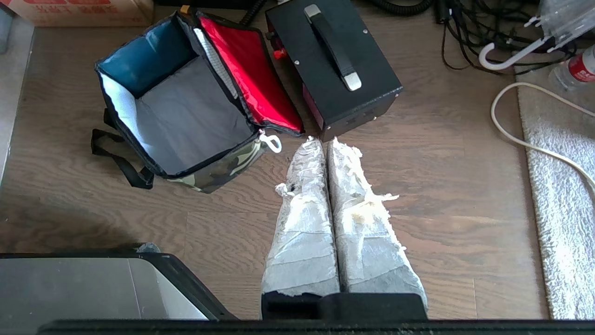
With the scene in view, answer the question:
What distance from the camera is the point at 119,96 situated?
1.959 feet

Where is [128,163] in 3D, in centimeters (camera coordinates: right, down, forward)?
(-38.4, -1.5, 68.9)

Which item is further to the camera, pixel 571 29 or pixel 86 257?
pixel 571 29

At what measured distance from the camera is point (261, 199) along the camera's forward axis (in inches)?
26.43

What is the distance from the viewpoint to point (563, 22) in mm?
553

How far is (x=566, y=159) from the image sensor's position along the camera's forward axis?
0.670 m

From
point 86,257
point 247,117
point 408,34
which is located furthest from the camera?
point 408,34

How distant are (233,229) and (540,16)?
0.746 metres

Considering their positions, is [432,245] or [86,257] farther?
[432,245]

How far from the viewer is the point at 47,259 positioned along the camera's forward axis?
1.342ft

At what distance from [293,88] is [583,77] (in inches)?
24.74

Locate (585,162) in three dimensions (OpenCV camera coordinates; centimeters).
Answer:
(66.0, -1.7, 67.1)

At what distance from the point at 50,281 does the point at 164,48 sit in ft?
1.569

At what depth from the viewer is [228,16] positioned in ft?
2.499

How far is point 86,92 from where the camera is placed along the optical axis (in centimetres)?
73.9

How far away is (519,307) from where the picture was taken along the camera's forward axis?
62.5cm

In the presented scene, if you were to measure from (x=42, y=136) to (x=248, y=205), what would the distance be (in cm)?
53.1

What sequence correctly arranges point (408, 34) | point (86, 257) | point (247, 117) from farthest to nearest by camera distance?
point (408, 34), point (247, 117), point (86, 257)

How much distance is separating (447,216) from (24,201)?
958 mm

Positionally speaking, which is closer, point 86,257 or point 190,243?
point 86,257

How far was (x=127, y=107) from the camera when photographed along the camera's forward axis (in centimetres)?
60.7

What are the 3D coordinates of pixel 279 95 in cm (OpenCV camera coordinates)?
(-3.7, -16.7, 67.5)

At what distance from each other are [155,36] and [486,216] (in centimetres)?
79.6
